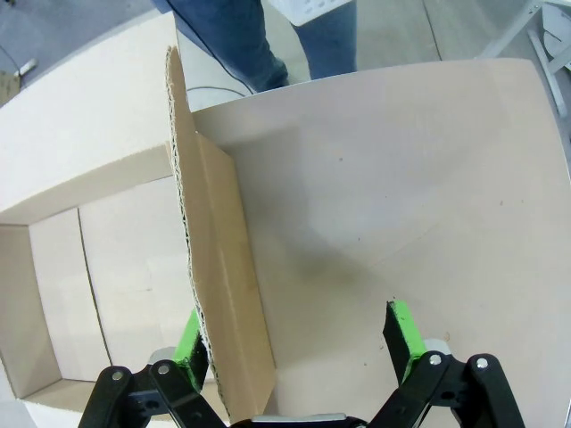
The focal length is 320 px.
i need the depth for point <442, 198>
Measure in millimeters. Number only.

317

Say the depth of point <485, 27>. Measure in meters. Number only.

1.068

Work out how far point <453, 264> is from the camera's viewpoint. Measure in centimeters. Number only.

31.3

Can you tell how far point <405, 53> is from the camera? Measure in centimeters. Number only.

111.6

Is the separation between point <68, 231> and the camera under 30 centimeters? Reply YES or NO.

NO.

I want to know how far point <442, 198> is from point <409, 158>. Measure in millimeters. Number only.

56

